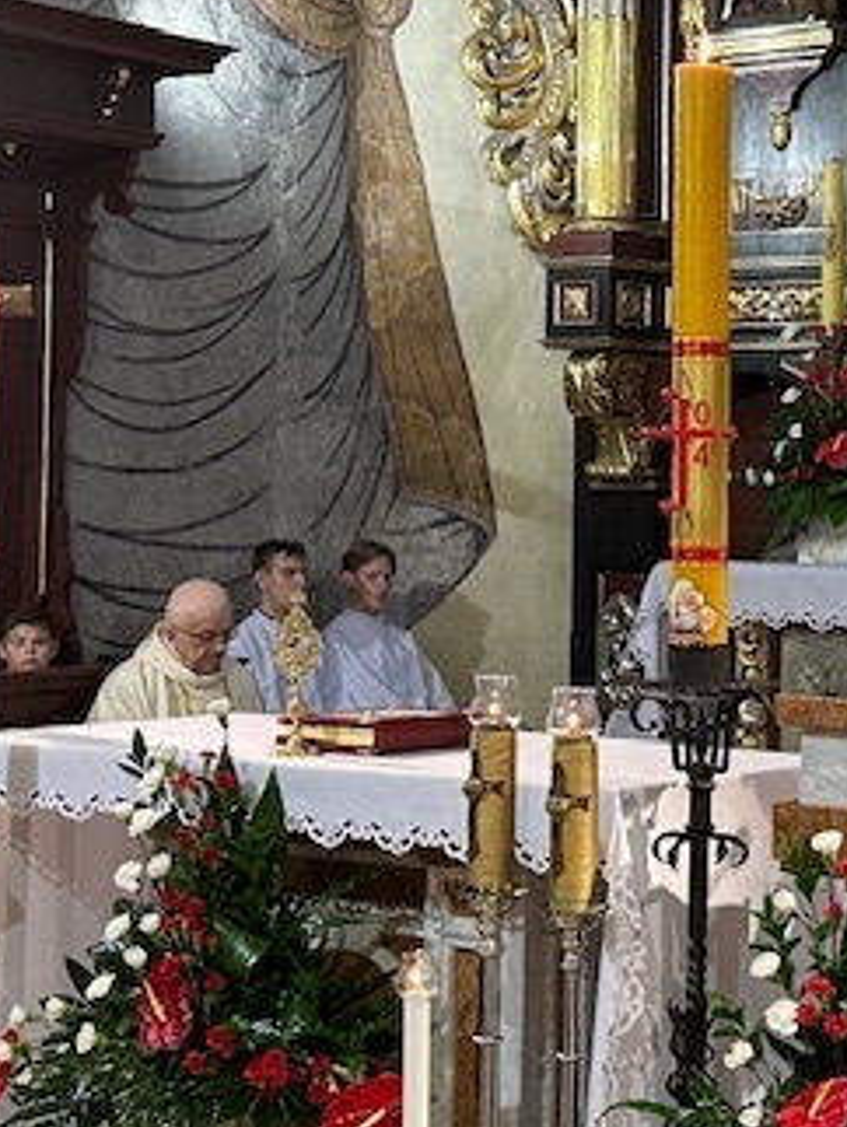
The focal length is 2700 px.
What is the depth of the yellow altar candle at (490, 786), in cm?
490.2
